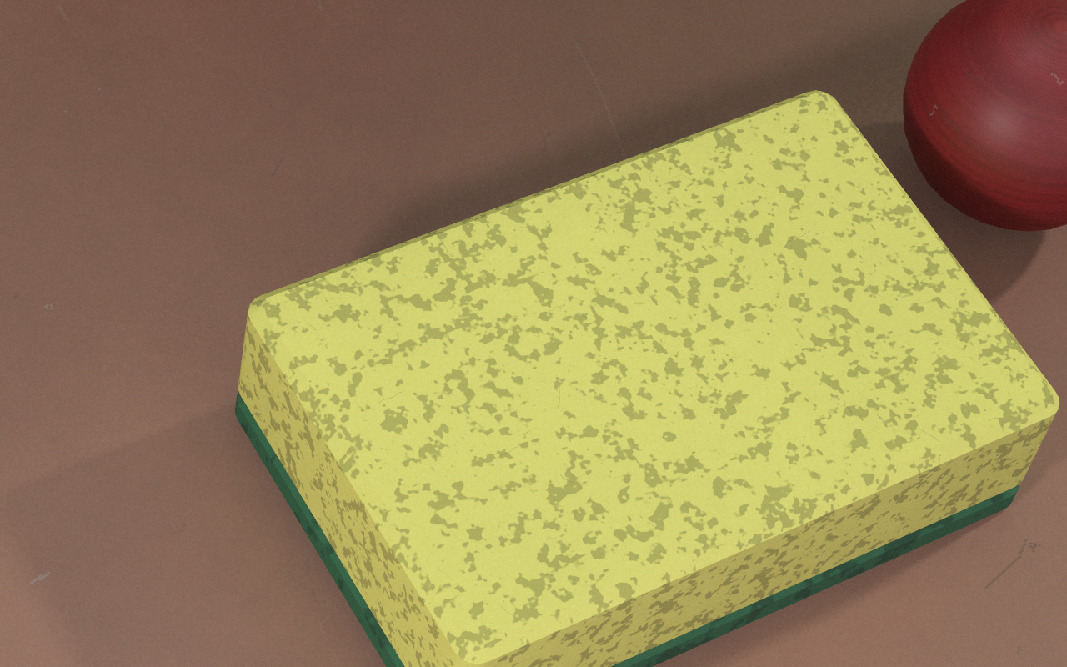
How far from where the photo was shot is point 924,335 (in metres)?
0.519

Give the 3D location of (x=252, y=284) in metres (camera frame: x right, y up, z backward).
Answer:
(-0.047, 0.008, -0.543)

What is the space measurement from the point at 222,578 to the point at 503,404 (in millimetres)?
53

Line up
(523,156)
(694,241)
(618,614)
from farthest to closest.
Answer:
(523,156)
(694,241)
(618,614)

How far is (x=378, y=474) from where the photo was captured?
489mm

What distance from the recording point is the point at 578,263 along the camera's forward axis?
1.696ft

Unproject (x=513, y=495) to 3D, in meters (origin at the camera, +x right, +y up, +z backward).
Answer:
(-0.003, -0.024, -0.490)

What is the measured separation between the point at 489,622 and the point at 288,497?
5.4cm

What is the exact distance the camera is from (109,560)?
0.509 meters

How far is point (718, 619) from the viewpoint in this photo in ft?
1.680

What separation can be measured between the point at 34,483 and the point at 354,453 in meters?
0.058

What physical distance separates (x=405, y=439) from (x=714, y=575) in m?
0.051

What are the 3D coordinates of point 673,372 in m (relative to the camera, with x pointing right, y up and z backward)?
(0.022, -0.006, -0.508)

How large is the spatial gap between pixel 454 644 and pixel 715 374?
0.213 feet

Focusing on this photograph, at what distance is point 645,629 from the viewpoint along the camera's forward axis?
0.497 metres

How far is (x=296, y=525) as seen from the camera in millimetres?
517

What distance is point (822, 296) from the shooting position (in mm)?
521

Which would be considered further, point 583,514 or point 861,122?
point 861,122

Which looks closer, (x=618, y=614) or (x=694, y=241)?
(x=618, y=614)

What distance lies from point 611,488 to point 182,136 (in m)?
0.113

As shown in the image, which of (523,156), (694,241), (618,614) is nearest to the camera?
(618,614)

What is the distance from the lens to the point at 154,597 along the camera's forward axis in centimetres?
50.6

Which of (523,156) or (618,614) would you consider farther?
(523,156)
